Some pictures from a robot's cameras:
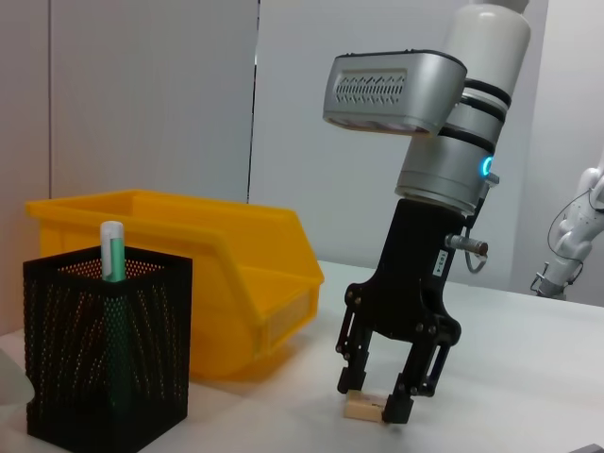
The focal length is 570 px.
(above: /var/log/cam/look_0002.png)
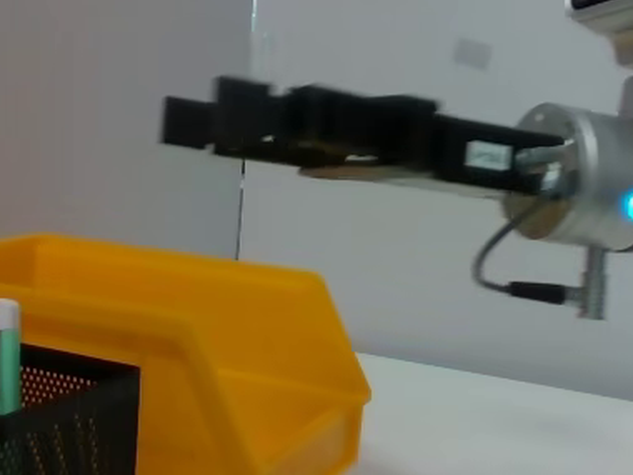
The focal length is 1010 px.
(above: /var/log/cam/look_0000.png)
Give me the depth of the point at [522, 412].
About 28.8 inches
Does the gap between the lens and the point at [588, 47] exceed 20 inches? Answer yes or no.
Yes
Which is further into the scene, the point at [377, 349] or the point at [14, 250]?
The point at [377, 349]
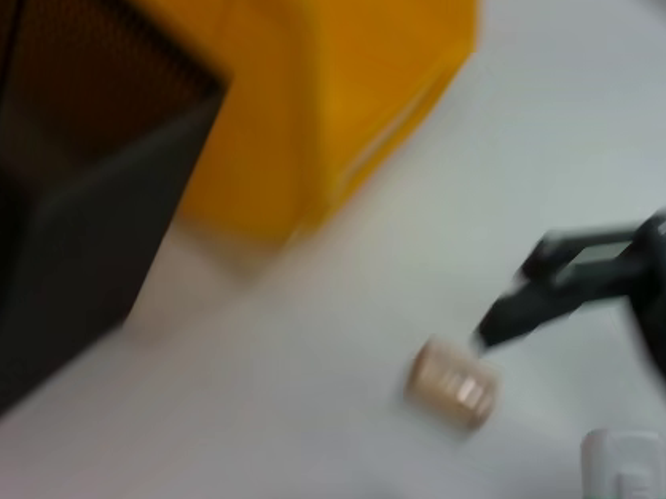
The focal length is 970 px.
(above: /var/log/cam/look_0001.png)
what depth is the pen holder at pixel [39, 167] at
About 12.8 inches
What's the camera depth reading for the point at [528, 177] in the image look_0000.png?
About 15.3 inches
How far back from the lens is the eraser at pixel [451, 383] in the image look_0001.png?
About 14.5 inches
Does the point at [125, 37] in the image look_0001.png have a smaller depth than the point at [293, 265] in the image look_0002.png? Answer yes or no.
Yes
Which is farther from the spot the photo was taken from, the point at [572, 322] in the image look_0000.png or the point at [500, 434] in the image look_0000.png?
The point at [572, 322] in the image look_0000.png
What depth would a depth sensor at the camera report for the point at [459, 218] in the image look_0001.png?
About 17.7 inches
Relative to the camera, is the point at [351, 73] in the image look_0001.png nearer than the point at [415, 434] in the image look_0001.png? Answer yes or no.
No
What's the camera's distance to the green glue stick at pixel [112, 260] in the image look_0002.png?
About 15.1 inches
